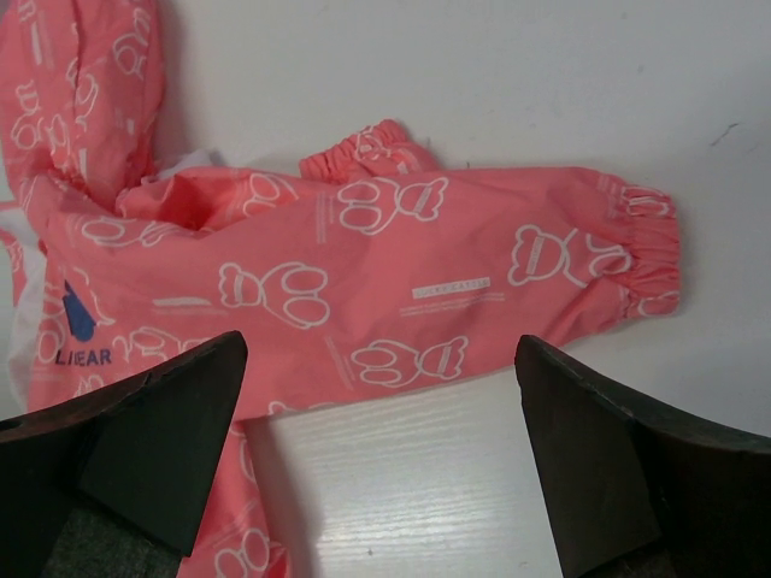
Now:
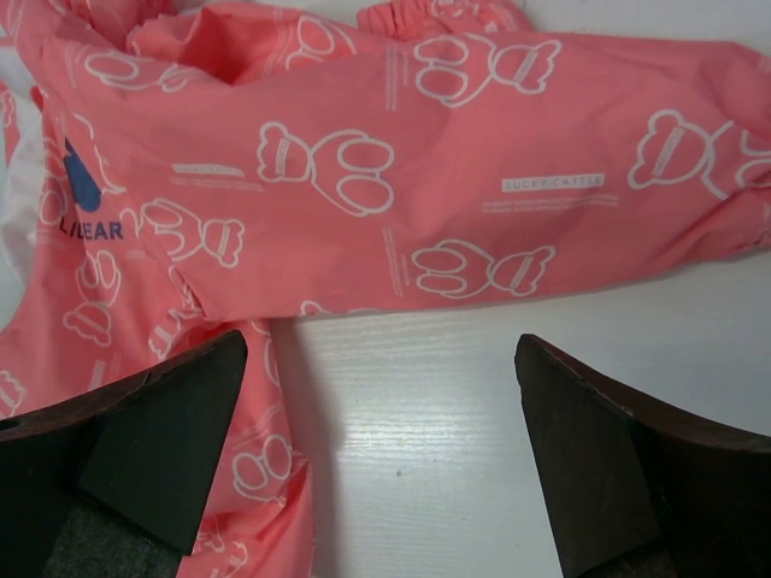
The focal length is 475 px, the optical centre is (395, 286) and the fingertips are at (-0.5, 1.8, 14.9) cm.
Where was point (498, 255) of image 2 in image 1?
[421, 348]
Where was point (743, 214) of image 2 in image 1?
[604, 296]
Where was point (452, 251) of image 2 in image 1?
[382, 349]
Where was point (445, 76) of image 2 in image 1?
[363, 212]
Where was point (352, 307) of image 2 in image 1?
[312, 403]
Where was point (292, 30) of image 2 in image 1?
[246, 184]
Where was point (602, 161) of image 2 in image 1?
[486, 268]
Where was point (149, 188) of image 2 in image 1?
[136, 319]
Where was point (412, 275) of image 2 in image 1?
[355, 371]
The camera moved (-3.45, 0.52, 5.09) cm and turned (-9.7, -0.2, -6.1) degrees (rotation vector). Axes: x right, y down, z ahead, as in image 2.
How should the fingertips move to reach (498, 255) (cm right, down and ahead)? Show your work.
Same point in image 1: (421, 348)
Lens distortion: small
With the camera's turn undone = (421, 348) rotated by (9.7, 0.2, 6.1) degrees = (420, 270)
Disparity in x = 420 - 498 = -78 px
Pixels from centre = 420 - 395 = 25 px
Depth = (focal length * move right - pixels from centre * move ahead) / disparity = (475 * (-3.45) - 25 * 5.09) / (-78) = (-1638.75 - 127.25) / (-78) = -1766 / (-78) = 22.6 cm
Right of the camera = (x - centre x) * depth / focal length = (498 - 395) * 22.6 / 475 = 4.9 cm
Down from the camera = (y - centre y) * depth / focal length = (255 - 286) * 22.6 / 475 = -1.5 cm
Offset = (right, down, depth) - fingertips = (4.9, -1.5, 22.6) - (-0.5, 1.8, 14.9) = (5.4, -3.3, 7.7) cm
Between the fingers? no
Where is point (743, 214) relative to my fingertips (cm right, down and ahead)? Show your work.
Same point in image 1: (604, 296)
Lens distortion: small
With the camera's turn undone = (604, 296) rotated by (9.7, 0.2, 6.1) degrees = (609, 238)
Disparity in x = 609 - 743 = -134 px
Pixels from centre = 609 - 395 = 214 px
Depth = (focal length * move right - pixels from centre * move ahead) / disparity = (475 * (-3.45) - 214 * 5.09) / (-134) = (-1638.75 - 1089.26) / (-134) = -2728.01 / (-134) = 20.4 cm
Right of the camera ≈ 15.2 cm
Down from the camera ≈ -3.1 cm
Offset = (right, down, depth) - fingertips = (15.2, -3.1, 20.4) - (-0.5, 1.8, 14.9) = (15.7, -4.9, 5.5) cm
Between the fingers? no
